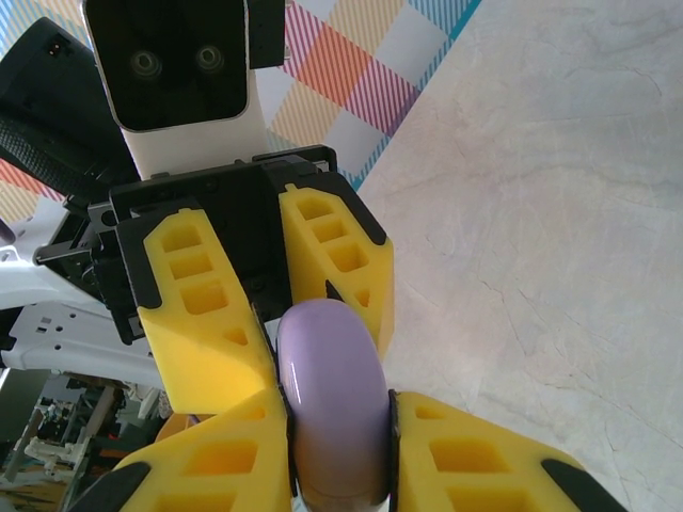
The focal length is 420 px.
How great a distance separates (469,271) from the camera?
1.306ft

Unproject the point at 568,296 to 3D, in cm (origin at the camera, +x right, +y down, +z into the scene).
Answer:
(16.8, 2.8, 30.3)

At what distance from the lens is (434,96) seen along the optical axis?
0.581 metres

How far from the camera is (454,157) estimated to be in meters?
0.489

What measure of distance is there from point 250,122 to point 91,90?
3.18 inches

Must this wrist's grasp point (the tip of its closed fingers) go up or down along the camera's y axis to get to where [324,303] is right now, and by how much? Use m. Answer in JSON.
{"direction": "up", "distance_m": 0.025}

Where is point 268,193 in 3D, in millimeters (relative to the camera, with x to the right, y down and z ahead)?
(-24, -23, 151)

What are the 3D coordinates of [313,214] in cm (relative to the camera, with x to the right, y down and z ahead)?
(-0.8, -1.4, 14.0)

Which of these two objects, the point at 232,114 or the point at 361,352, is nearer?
the point at 361,352

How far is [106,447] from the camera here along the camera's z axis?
10.348 feet

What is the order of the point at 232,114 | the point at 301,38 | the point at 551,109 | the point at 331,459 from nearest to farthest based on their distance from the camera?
the point at 331,459
the point at 232,114
the point at 551,109
the point at 301,38

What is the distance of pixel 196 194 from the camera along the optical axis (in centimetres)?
14.9

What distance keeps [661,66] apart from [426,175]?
0.254m

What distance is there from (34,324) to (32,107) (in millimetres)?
339

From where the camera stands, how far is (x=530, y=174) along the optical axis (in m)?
0.377

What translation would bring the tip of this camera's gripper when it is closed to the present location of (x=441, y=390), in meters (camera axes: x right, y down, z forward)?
(0.092, 0.083, 0.279)

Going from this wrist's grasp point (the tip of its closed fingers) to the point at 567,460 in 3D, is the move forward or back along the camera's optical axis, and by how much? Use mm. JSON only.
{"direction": "back", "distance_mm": 31}

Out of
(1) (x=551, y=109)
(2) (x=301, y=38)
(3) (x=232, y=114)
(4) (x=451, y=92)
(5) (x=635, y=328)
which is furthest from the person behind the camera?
(2) (x=301, y=38)

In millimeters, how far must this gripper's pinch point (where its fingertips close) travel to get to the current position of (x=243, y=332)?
31

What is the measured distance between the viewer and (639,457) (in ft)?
0.756

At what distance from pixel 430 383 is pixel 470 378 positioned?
1.84 inches

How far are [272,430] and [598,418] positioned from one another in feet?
0.856

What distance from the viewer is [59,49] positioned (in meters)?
0.171

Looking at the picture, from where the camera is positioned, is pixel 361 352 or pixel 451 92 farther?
pixel 451 92

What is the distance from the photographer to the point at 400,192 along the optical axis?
1.851ft

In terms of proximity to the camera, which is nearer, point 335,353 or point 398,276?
point 335,353

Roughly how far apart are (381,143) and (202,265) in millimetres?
640
